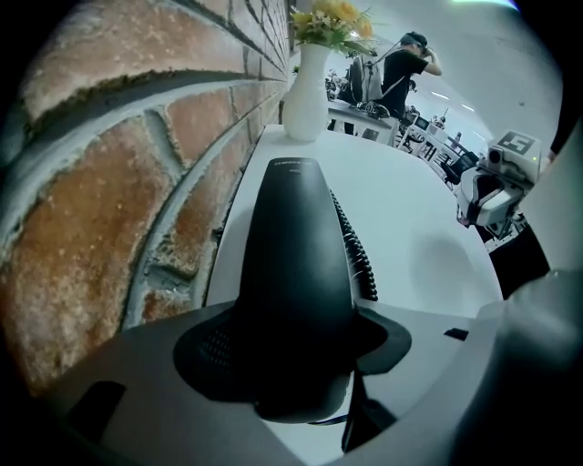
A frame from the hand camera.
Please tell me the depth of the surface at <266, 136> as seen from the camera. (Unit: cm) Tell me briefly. The distance from the camera to the surface at <266, 136> is 27.3 cm.
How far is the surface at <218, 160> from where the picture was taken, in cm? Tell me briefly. The range from the camera to the surface at <218, 160> is 11.2 cm.
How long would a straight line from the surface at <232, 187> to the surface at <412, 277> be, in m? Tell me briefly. Taking depth into account, the surface at <232, 187> and the surface at <412, 277> are 0.237 m apart.
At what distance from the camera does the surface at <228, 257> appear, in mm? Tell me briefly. The range from the camera to the surface at <228, 257> is 121 mm.
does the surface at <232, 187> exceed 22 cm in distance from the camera no
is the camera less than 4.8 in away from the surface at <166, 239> yes
